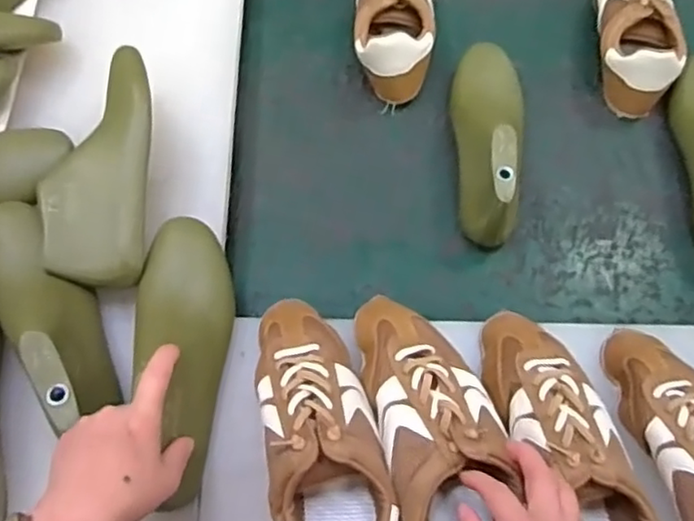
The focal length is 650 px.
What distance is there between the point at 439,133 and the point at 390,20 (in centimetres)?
14.2

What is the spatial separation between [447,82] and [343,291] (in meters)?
0.293

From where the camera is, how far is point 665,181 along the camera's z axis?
732 millimetres

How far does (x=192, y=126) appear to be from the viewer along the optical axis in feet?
2.187

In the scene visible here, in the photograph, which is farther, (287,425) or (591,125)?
(591,125)

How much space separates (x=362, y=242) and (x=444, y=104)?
0.204 metres

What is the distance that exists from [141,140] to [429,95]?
34.1cm

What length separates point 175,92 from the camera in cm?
68.3

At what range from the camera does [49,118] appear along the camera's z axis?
67.5cm

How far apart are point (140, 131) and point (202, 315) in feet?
0.606

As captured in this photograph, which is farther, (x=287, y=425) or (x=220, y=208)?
(x=220, y=208)

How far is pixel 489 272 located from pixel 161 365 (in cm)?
35.5

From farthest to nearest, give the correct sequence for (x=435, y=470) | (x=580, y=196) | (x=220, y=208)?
(x=580, y=196)
(x=220, y=208)
(x=435, y=470)

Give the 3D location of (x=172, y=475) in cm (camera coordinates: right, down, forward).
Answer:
(-11.9, 14.6, 43.4)

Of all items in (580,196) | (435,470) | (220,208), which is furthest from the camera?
(580,196)

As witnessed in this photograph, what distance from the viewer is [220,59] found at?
0.724 metres

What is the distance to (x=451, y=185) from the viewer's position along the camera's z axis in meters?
0.709

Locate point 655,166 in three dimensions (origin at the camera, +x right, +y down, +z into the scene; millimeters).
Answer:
(342, -104, 739)

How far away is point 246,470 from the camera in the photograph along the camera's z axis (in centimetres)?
52.8

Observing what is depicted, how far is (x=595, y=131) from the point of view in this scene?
75.8cm

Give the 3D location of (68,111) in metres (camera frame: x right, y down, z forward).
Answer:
(-0.296, -0.157, 0.682)

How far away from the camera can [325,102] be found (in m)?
0.756
